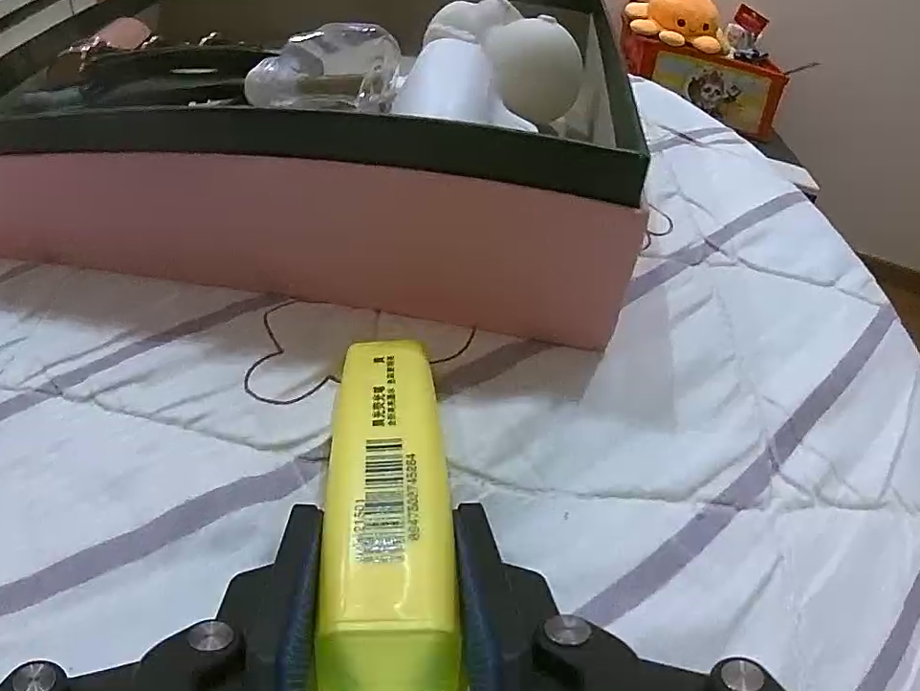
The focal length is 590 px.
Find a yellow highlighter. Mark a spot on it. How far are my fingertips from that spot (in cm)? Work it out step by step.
Where the fingertips would meet: pixel (387, 540), depth ≈ 12.9 cm
Yellow highlighter: pixel (385, 635), depth ≈ 8.8 cm
Forward = object depth − fingertip depth = 8.8 − 12.9 = -4.1 cm
Right of the fingertips ≈ -0.1 cm
Down from the fingertips ≈ 0.4 cm
Total distance = √(forward² + right² + down²) = √((-4.1)² + (-0.1)² + 0.4²) = 4.1 cm
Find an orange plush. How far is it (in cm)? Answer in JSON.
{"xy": [678, 12], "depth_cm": 81.5}
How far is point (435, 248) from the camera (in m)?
0.142
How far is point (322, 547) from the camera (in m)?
0.102
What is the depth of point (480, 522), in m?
0.107
